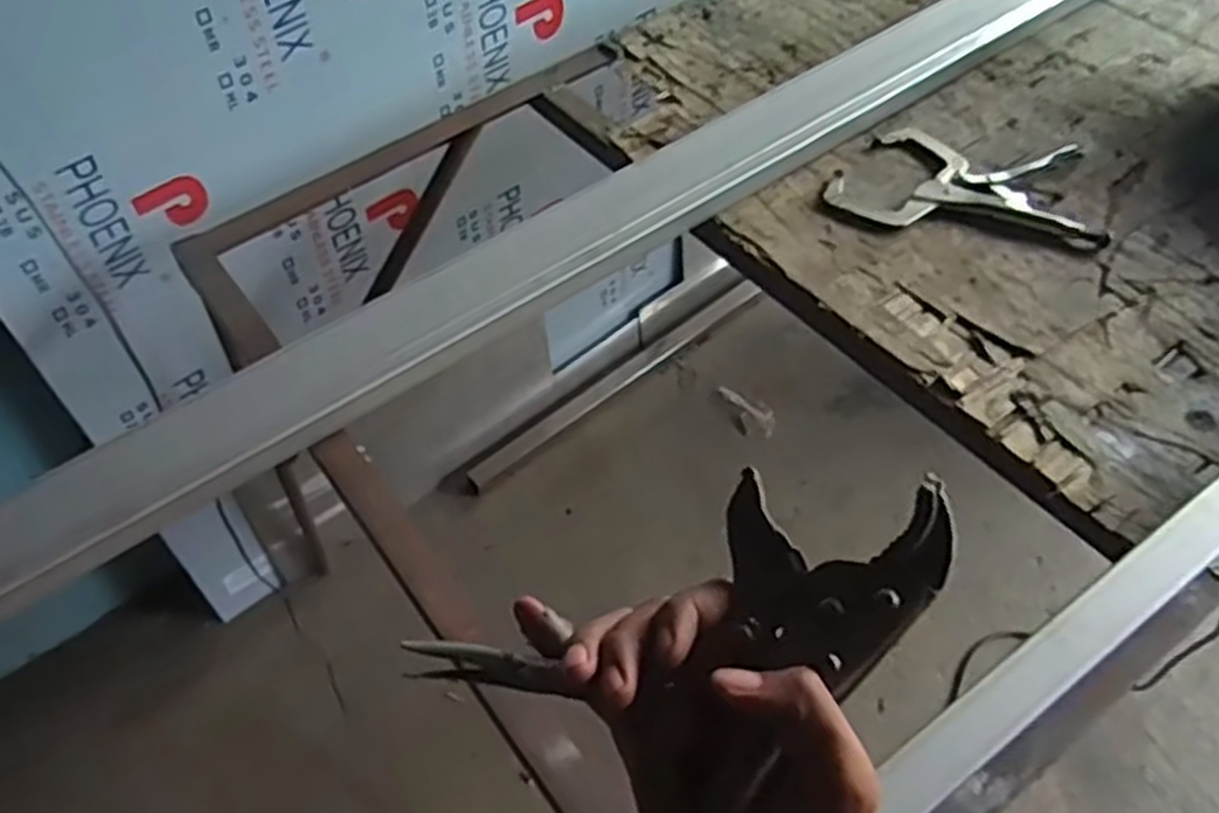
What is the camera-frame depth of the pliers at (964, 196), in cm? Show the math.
Opposite edges: (822, 205), (1109, 234)
True size across the view ≈ 32.4 cm
Apparent size = √((1109 − 822)² + (234 − 205)²) = 288 px
Focal length ≈ 880 px
Depth = focal length × true size ÷ apparent size = 880 × 32.4 ÷ 288 = 99.0 cm
